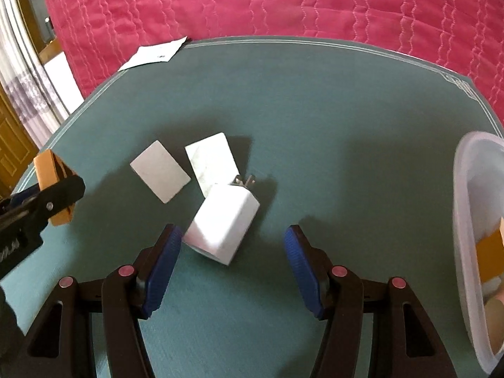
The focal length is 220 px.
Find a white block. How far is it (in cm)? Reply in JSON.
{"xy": [155, 165], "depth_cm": 15.9}
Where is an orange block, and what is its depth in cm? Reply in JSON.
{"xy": [51, 168], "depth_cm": 11.7}
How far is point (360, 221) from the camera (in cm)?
12.2
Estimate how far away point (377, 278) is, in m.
0.10
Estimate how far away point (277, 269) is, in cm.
11.6
